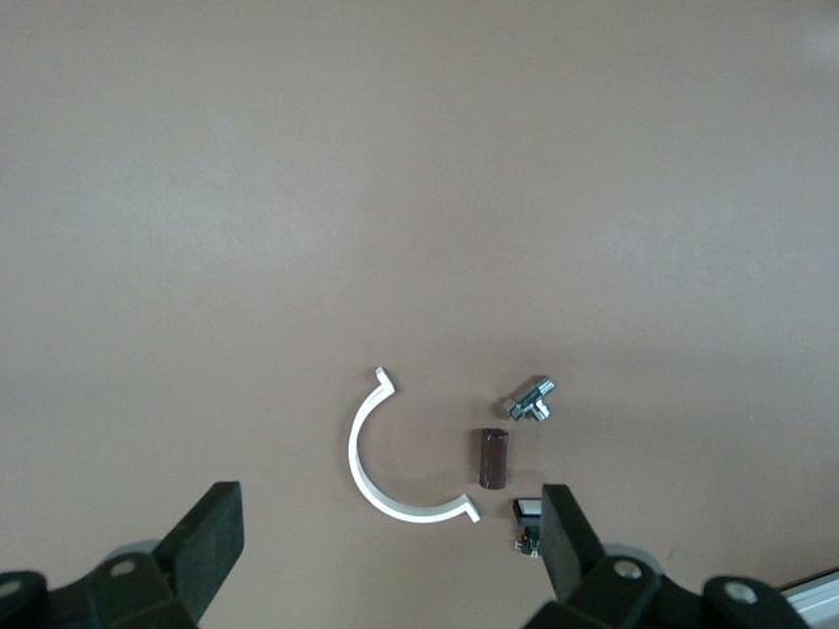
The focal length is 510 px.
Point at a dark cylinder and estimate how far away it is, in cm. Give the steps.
Pixel: (493, 438)
Endpoints: (492, 489), (495, 429)
Span in pixels = √((495 - 492)² + (489 - 429)²) = 60 px
True span ≈ 6.6 cm
Depth = focal length · true span / span in pixels = 510 · 6.6 / 60 = 56.1 cm
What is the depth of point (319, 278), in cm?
54.4
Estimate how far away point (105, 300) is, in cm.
53.3
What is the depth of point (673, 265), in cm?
56.7
